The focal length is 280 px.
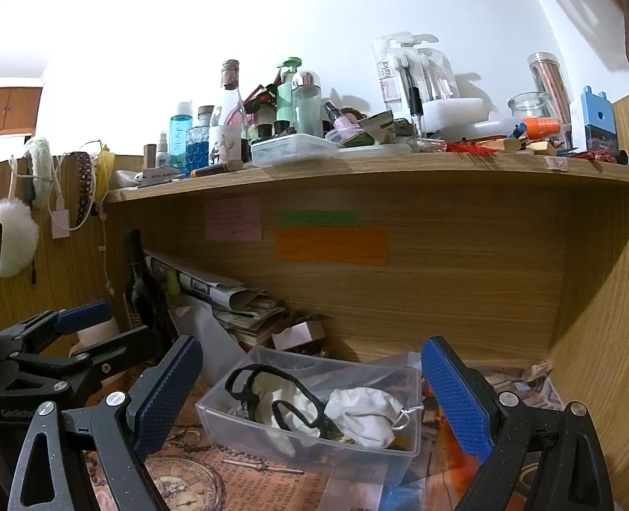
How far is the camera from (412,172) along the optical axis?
0.738 ft

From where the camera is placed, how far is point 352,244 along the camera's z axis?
0.47m

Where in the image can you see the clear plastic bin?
(403, 453)

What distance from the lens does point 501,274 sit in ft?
1.24

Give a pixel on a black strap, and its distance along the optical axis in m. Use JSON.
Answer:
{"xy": [305, 393], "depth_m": 0.319}

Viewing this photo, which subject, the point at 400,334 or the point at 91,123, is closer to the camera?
the point at 400,334

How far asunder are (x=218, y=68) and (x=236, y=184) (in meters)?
0.44

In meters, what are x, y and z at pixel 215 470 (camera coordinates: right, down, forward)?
(-0.121, 0.262, 0.256)

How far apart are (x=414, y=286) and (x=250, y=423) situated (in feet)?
1.05

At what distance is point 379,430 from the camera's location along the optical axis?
23.4cm

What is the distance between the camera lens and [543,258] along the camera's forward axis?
13.45 inches

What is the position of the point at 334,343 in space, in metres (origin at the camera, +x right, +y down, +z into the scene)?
(0.038, 0.167, 0.517)

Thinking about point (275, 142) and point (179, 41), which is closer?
point (275, 142)

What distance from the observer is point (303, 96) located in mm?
344

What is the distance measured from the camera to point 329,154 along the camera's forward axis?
23.9 cm

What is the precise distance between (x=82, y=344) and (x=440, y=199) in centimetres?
62.0

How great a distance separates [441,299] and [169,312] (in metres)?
0.45

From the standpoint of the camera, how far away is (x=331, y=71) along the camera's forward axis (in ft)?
1.42

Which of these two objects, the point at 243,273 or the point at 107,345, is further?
the point at 243,273
